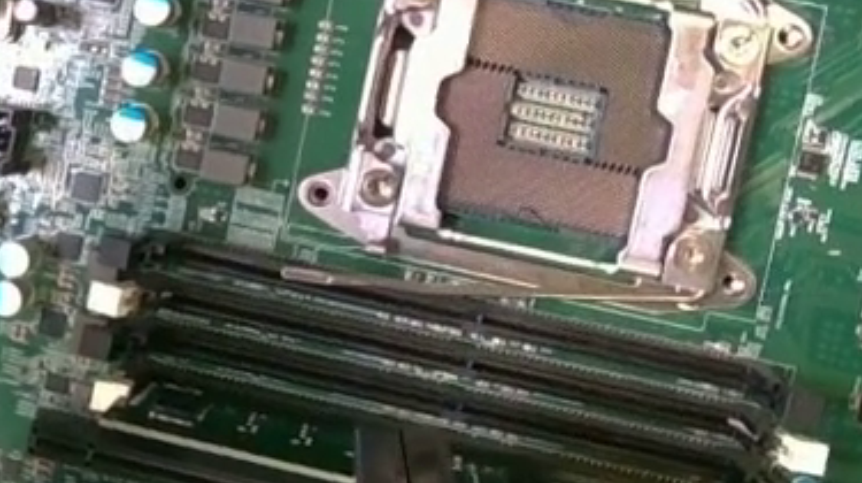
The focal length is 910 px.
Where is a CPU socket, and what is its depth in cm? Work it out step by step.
Pixel: (559, 97)
Opposite edges: (366, 77), (740, 160)
Size in the image = √((740 − 366)² + (160 − 77)²) = 383 px
Real size ≈ 8.3 cm
Depth = focal length × real size / size in the image = 910 × 8.3 / 383 = 19.7 cm
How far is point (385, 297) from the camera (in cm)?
20.2
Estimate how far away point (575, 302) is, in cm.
20.2
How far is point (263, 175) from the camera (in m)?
0.209
